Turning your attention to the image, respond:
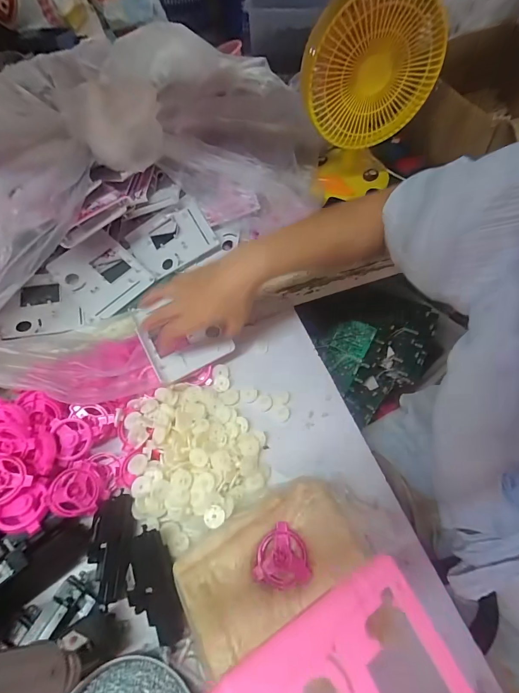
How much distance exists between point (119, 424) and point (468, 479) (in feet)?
1.286

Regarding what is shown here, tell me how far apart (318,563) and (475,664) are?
0.165m

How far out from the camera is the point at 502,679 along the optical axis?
391 millimetres

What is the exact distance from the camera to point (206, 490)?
402 mm

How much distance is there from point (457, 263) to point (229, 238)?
390 mm

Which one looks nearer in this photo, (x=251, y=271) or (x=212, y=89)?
(x=251, y=271)

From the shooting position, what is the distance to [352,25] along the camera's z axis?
44.0 cm

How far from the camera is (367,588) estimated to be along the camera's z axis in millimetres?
267

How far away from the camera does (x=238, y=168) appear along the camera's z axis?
0.574m

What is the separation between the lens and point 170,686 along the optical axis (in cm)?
33.4

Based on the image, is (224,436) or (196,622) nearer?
(196,622)

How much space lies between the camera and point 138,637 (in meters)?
0.360

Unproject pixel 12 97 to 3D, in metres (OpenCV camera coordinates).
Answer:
(-0.378, -0.382, 0.512)

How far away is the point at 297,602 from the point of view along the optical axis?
0.345m

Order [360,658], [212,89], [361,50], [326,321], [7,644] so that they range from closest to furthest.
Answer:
[360,658] < [7,644] < [361,50] < [212,89] < [326,321]

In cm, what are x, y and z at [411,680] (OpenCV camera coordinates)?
(13.8, 29.9, 32.5)

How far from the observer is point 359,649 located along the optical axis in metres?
0.243

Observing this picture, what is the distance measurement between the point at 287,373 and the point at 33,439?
1.037 ft

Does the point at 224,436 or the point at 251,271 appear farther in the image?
the point at 224,436

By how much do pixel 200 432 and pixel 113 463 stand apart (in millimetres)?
114

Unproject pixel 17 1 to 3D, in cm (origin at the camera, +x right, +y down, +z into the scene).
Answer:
(-84.3, -120.3, 114.7)

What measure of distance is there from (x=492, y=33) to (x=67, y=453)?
1076 mm

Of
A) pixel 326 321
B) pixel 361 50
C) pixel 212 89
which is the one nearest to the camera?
pixel 361 50
